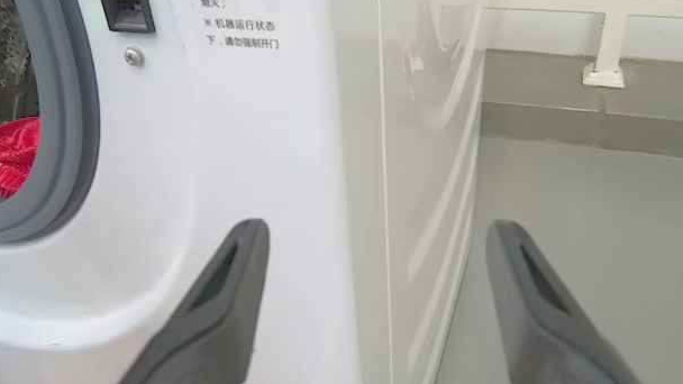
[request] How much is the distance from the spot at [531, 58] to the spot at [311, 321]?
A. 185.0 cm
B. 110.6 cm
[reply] B
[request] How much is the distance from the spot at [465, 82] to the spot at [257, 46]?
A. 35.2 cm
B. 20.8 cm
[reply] A
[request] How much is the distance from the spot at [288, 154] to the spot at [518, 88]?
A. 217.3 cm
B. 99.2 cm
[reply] B
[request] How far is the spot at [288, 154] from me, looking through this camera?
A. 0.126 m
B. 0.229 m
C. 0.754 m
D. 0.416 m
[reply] B
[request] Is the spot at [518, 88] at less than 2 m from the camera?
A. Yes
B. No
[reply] A
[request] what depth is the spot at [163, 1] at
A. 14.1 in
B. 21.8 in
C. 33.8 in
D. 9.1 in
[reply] D
